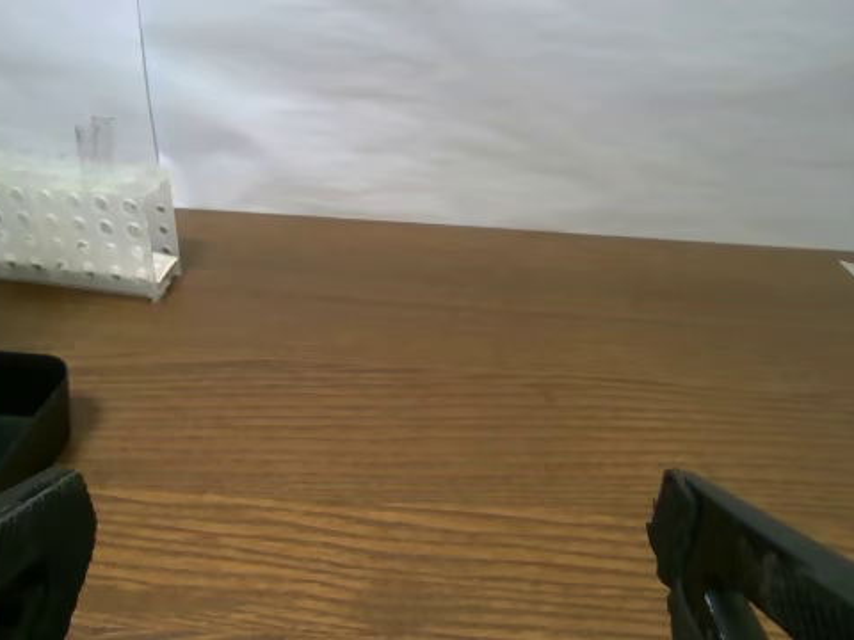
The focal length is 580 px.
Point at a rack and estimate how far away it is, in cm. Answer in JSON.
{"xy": [54, 224], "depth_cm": 44.1}
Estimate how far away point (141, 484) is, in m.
0.31
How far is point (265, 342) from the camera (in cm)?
43.1
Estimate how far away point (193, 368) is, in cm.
39.8
